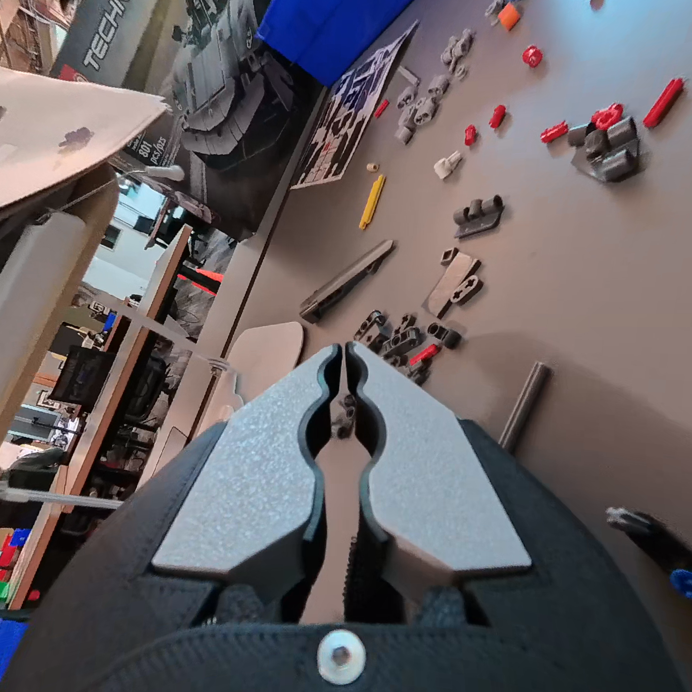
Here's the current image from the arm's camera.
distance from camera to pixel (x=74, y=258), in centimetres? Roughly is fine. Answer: 26 centimetres.
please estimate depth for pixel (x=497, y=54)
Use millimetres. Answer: 256 millimetres.
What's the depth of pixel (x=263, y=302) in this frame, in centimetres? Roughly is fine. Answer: 43 centimetres.
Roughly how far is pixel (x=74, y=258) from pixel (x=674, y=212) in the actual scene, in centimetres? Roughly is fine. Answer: 31 centimetres.
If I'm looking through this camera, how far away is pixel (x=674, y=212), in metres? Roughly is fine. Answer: 0.13 metres.
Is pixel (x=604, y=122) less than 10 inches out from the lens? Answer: Yep.
